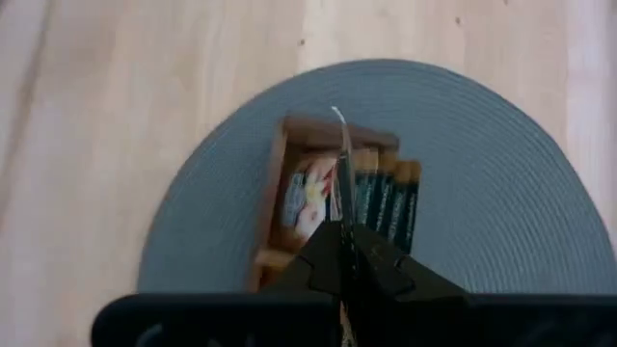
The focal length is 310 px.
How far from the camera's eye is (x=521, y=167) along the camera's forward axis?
0.255 m

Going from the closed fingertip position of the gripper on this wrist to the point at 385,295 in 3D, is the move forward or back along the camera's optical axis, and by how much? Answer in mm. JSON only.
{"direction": "back", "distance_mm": 46}

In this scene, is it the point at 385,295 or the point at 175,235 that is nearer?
the point at 385,295

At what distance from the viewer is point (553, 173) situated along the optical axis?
25.7 cm

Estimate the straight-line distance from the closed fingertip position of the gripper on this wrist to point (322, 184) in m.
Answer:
0.079

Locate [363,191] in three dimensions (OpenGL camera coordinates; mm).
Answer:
(28, -8, -171)

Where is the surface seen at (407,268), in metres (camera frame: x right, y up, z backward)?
(0.021, -0.021, -0.070)

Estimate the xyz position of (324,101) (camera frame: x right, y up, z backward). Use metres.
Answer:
(0.010, 0.057, -0.243)

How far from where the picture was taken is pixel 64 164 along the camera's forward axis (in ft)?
0.710

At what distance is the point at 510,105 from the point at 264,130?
0.669ft

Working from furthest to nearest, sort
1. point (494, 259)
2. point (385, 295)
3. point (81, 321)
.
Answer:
point (494, 259) > point (81, 321) > point (385, 295)

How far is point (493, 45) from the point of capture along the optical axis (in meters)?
0.268

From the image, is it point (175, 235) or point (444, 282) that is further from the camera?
point (175, 235)

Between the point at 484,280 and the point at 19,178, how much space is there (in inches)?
13.35

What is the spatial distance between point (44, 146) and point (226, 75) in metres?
0.134

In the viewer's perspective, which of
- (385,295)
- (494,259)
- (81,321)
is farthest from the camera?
(494,259)

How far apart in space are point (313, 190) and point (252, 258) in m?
0.073

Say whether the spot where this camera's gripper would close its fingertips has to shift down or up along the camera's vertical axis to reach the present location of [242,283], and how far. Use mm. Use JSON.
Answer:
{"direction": "down", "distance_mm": 57}

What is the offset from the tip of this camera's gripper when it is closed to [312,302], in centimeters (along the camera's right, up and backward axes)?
(-1.0, 0.4, 7.3)

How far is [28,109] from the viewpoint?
21.9cm

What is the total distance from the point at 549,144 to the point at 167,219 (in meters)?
0.307

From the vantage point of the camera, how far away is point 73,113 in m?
0.222

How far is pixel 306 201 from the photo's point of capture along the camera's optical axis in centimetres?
19.0

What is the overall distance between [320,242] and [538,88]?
282 mm

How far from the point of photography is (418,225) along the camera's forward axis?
238mm

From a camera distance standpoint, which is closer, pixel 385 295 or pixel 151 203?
pixel 385 295

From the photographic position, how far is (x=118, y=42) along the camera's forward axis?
23.2cm
